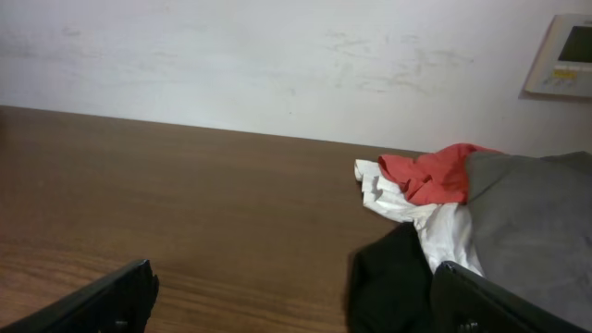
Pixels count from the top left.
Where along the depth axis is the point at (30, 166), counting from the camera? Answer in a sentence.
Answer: The depth of the point at (30, 166) is 472 millimetres.
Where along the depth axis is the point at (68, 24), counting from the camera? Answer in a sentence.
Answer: The depth of the point at (68, 24) is 590 millimetres.
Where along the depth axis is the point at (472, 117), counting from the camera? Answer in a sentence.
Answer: The depth of the point at (472, 117) is 570 millimetres.
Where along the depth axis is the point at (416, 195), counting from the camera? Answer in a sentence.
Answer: The depth of the point at (416, 195) is 422 millimetres.
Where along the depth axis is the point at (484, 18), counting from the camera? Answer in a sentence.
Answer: The depth of the point at (484, 18) is 491 millimetres.
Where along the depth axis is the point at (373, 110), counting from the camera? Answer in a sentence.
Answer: The depth of the point at (373, 110) is 589 millimetres.
